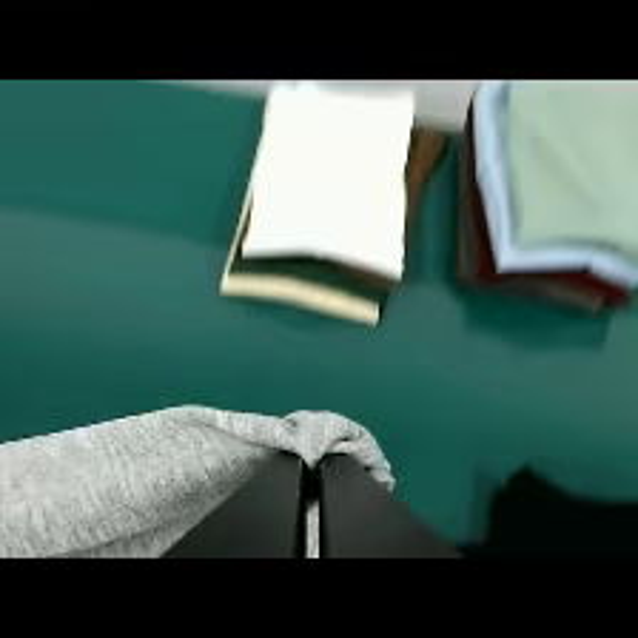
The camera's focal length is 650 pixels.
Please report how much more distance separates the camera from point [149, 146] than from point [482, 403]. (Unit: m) 0.187
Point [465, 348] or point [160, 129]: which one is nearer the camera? point [465, 348]
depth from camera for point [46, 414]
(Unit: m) 0.686
